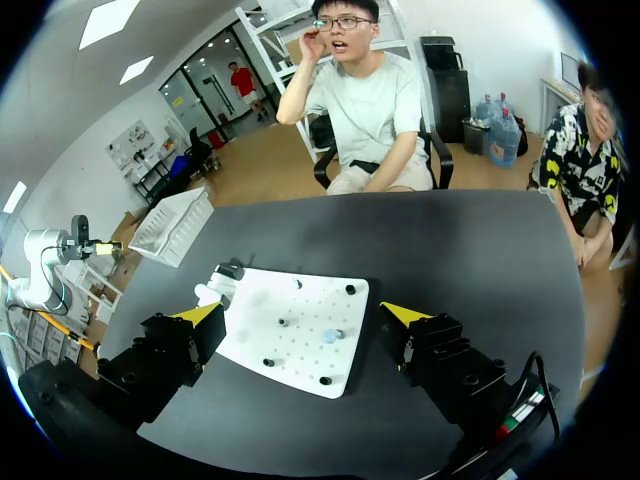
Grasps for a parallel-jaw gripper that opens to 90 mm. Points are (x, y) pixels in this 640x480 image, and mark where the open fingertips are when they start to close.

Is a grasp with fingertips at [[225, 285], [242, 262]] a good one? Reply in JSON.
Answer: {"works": true}

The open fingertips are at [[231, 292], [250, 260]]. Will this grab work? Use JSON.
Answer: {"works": true}

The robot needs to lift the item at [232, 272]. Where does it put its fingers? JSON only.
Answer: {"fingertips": [[227, 284], [238, 264]]}

